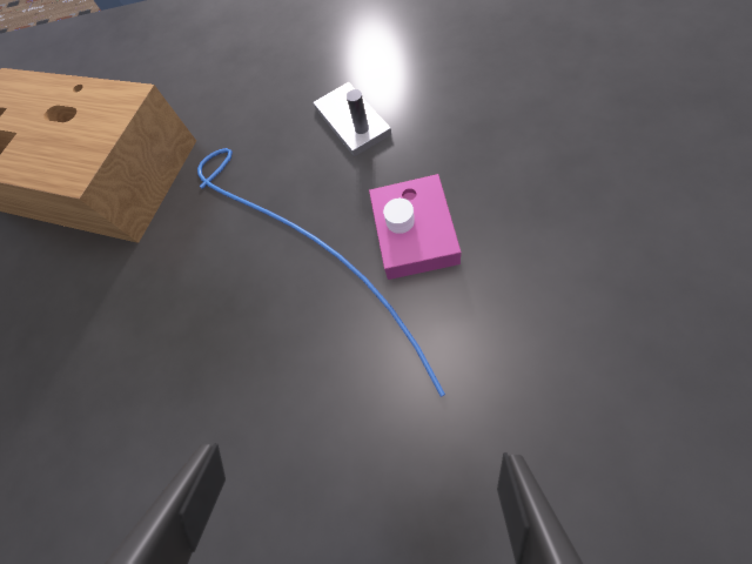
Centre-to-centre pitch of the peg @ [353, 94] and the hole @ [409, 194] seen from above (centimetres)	11
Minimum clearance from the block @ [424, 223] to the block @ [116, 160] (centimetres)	23
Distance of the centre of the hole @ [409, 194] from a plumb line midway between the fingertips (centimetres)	23
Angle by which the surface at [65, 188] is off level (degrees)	1
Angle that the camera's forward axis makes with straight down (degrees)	26
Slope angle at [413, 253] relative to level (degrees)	0
